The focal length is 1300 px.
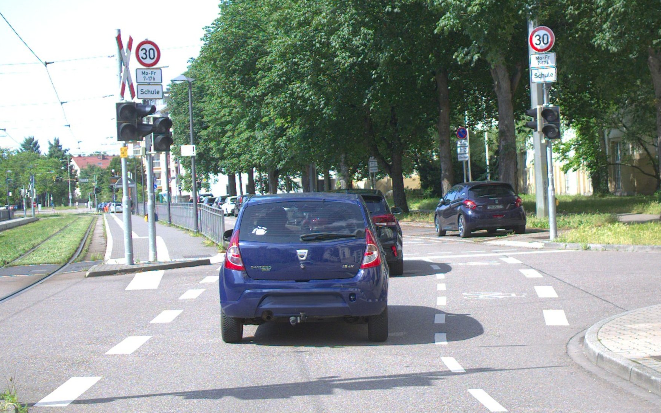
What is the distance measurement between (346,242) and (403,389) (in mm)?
2697

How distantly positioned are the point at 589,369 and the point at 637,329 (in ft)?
6.76

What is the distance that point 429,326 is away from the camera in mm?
14723

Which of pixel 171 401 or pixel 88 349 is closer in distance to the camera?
pixel 171 401

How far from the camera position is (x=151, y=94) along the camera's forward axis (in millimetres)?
27795

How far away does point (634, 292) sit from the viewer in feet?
58.5

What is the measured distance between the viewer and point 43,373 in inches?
437

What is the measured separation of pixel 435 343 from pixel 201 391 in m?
3.56

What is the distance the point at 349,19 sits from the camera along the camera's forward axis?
4100 cm

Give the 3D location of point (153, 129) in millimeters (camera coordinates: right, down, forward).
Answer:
(-3408, -1476, 25029)

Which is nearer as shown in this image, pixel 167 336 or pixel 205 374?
pixel 205 374

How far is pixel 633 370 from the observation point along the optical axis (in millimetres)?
10637

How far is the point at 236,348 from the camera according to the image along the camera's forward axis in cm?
1285

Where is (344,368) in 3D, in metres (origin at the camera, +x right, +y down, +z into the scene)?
(0.12, 1.40, 11.31)

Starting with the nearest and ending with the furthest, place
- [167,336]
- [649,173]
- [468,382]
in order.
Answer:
1. [468,382]
2. [167,336]
3. [649,173]

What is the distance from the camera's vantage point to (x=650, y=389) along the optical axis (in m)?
10.1

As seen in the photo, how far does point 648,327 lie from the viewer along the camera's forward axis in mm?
13323

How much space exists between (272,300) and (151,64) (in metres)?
16.2

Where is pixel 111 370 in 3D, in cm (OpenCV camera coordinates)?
(-191, 142, 1131)

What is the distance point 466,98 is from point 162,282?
1307 inches

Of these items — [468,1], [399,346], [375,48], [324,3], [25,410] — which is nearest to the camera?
[25,410]

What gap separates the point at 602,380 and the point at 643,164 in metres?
58.5
